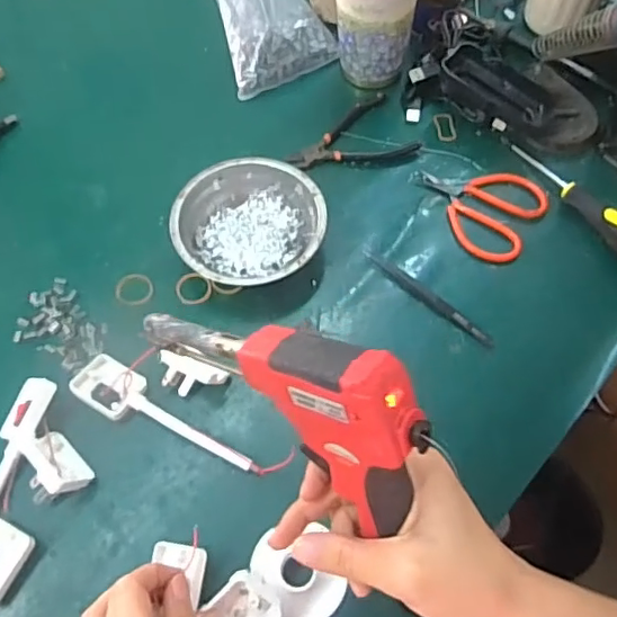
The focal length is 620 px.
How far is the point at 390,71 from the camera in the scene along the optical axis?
0.608m

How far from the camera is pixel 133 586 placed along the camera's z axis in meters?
0.366

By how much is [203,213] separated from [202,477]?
8.87 inches

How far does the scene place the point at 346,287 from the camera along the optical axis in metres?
0.535

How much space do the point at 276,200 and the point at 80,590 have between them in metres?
0.340

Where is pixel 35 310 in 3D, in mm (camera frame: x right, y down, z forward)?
(-230, -1, 533)

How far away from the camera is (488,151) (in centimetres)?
59.2

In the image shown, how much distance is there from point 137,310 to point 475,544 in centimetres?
33.7

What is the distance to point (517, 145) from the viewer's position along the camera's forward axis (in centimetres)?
59.1

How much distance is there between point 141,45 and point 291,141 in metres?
0.219

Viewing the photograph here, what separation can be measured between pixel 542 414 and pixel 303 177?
0.274 meters

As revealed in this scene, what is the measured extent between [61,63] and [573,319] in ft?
1.876

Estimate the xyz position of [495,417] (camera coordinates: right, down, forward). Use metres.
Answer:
(0.140, 0.079, 0.468)

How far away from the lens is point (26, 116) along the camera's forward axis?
62.8 cm

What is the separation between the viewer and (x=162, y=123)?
0.630 meters

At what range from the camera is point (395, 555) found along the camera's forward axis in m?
0.301

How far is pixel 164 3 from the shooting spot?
70.1 cm

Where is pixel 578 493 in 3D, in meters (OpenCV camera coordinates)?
(0.433, 0.292, 1.012)
